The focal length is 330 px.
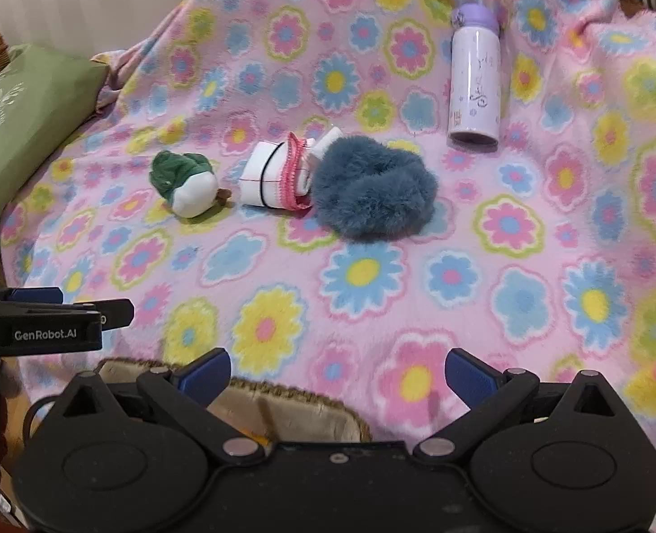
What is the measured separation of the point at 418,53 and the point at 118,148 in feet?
1.59

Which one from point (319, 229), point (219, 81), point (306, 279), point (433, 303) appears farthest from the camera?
point (219, 81)

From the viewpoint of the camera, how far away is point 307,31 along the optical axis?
36.8 cm

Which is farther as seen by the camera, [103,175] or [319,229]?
[103,175]

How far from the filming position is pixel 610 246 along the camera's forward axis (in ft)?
0.64

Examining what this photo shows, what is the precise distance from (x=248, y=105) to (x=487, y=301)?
39.9 centimetres

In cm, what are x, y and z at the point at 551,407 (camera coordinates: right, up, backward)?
(6.3, -4.0, -7.4)

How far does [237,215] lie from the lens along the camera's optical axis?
1.127 feet

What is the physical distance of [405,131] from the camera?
0.40 meters

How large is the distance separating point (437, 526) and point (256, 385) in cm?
19.2

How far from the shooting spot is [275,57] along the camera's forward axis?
39.4cm

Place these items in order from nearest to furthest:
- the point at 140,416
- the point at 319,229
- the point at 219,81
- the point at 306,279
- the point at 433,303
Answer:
the point at 140,416 < the point at 433,303 < the point at 306,279 < the point at 319,229 < the point at 219,81

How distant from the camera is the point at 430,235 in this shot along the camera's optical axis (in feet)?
0.91

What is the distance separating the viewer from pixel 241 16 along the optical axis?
1.219ft

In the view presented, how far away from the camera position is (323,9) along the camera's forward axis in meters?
0.35

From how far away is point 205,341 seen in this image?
24.1cm

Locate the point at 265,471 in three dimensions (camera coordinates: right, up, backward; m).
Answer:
(-0.011, -0.036, -0.050)

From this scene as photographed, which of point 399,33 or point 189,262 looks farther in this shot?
point 399,33

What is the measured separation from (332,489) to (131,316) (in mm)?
201

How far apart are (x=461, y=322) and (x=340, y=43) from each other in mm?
370

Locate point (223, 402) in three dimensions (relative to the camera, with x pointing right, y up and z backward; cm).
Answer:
(-7.5, -9.6, -21.7)

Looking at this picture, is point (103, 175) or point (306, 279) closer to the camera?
point (306, 279)

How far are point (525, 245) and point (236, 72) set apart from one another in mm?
430
